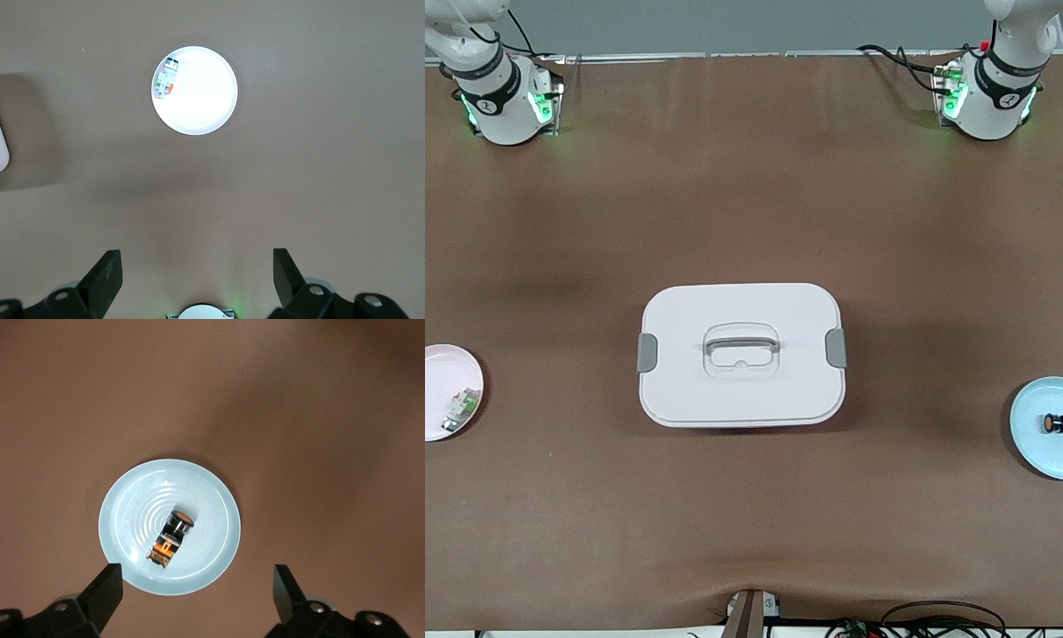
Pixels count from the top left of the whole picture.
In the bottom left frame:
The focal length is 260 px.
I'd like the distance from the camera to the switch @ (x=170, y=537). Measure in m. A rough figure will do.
Maybe 0.32 metres.
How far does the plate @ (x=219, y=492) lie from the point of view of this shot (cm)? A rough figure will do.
Its depth is about 34 centimetres.
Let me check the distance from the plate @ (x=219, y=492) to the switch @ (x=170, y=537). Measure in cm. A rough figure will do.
Somewhere around 8 centimetres.
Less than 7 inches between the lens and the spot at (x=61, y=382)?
No
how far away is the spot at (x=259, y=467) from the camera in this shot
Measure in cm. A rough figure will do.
About 35 centimetres from the camera.
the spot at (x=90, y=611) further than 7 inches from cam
No
